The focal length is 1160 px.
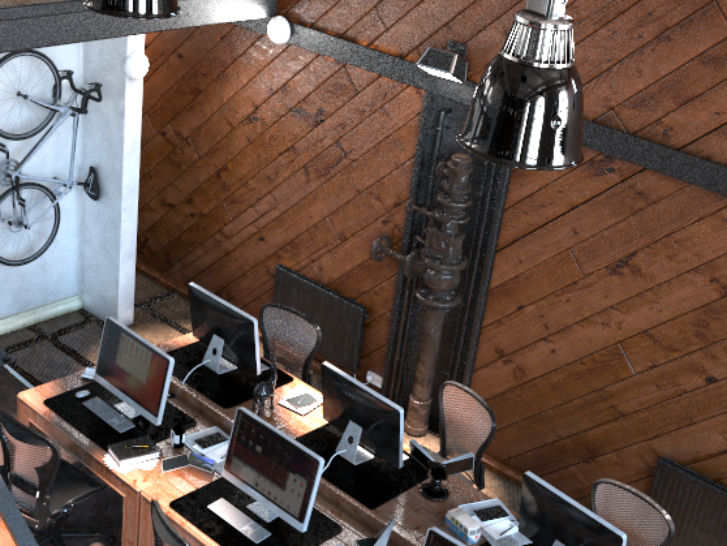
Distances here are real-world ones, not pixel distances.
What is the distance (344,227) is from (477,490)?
281 cm

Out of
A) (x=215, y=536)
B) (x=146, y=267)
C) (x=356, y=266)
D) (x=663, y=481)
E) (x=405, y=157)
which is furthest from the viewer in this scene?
(x=146, y=267)

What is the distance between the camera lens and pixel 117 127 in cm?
952

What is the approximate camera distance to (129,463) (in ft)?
23.7

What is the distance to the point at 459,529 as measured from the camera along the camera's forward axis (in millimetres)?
6994

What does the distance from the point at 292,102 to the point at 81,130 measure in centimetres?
188

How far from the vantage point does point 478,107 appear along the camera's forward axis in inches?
158

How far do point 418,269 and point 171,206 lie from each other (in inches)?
121

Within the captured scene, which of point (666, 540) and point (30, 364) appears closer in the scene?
point (666, 540)

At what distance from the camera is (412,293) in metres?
9.17

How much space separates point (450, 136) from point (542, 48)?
189 inches

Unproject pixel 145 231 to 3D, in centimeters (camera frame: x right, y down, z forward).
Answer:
(-213, -41, 1122)

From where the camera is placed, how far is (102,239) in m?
10.1

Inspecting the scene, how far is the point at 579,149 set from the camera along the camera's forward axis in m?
4.06

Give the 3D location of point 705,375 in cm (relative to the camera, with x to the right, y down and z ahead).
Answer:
(225, 68, 766)

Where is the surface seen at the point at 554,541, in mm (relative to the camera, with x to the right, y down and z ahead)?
(1101, 1551, 6688)

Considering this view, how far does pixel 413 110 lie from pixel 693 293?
8.17 ft

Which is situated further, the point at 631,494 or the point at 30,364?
the point at 30,364

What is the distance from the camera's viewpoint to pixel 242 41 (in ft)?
31.7

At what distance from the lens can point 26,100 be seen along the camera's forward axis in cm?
902

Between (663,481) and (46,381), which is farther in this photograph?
(46,381)

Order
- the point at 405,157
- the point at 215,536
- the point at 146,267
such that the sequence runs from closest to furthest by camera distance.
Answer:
the point at 215,536
the point at 405,157
the point at 146,267

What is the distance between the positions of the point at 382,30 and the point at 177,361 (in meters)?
2.90
